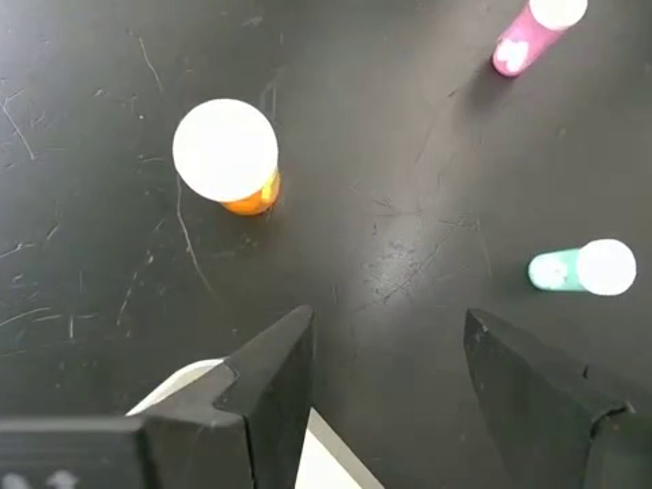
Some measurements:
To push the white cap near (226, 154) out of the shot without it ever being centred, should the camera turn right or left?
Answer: right
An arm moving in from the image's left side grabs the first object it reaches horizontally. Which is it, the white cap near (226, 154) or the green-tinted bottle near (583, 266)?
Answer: the white cap
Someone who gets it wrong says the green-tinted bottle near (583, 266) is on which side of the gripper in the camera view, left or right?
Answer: left
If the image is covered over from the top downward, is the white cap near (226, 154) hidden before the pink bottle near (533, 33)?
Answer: no
